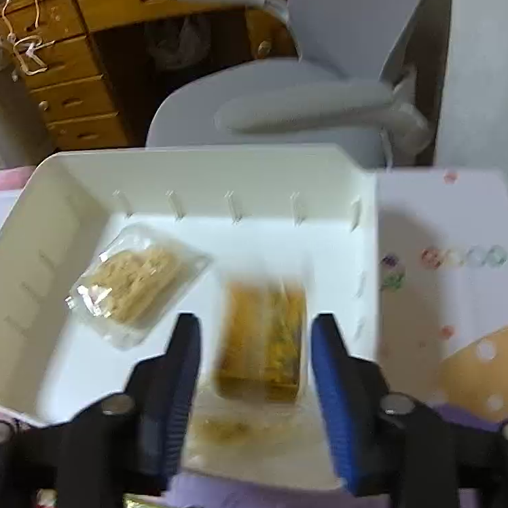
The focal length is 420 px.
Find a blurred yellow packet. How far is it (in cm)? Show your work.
Pixel: (264, 337)
Endpoints: (254, 398), (266, 281)
Size in the image = sqrt((266 - 254)**2 + (398 - 281)**2) = 118 px
Actual size ~ 3.4 cm
Depth = focal length * actual size / size in the image = 420 * 3.4 / 118 = 12.1 cm
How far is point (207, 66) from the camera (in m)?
1.564
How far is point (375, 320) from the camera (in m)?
0.219
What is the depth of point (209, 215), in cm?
40.0
